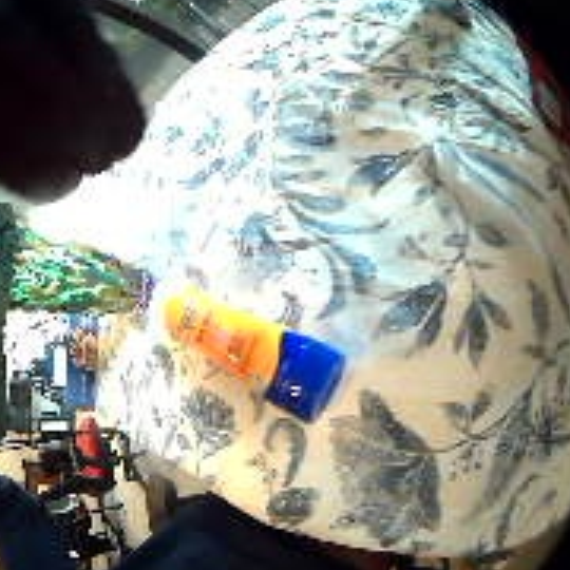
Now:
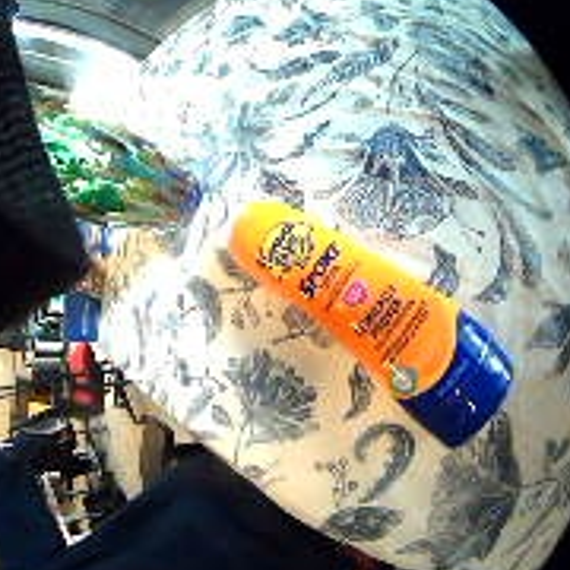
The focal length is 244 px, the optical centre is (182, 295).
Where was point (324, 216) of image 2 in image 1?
[221, 289]
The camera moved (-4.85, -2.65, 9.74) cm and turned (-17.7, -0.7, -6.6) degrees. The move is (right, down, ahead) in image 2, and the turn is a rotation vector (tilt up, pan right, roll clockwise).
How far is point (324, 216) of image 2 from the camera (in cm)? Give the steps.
In image 1: (221, 289)
Lens distortion: too large to triangulate
Depth ≈ 14.5 cm
